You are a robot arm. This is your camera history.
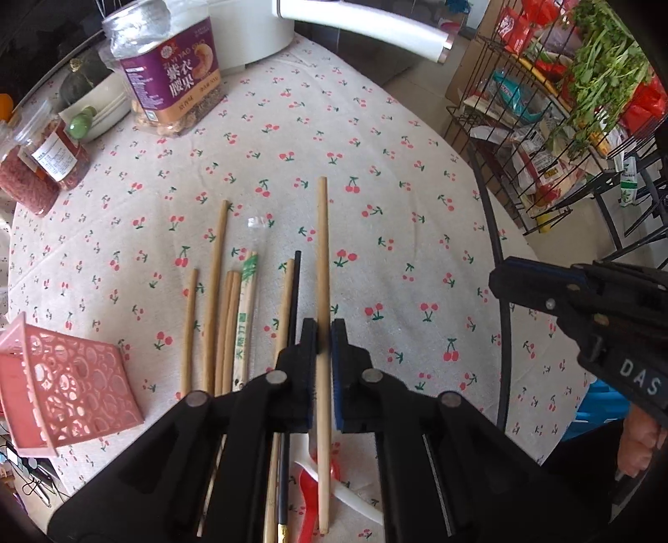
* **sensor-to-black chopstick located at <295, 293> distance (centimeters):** 17.4
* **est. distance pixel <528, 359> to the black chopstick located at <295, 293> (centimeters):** 20.9
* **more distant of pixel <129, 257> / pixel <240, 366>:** pixel <129, 257>
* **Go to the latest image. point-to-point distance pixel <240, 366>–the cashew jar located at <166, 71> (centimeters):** 25.1
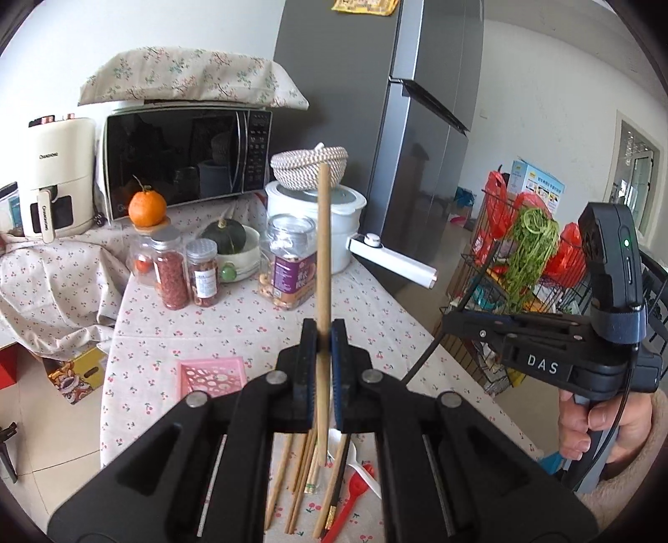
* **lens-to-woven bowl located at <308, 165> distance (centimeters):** 51.2
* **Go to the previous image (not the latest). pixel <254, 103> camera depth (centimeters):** 24.3
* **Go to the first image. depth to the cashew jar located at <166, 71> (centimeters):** 14.7
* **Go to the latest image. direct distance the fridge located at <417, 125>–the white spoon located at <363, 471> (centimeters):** 77.5
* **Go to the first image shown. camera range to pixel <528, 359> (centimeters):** 15.8
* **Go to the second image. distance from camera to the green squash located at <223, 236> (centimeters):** 50.6
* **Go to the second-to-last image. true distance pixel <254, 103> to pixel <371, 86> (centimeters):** 14.7
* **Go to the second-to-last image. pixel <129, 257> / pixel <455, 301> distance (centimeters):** 27.2
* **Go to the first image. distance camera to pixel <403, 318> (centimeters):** 17.4
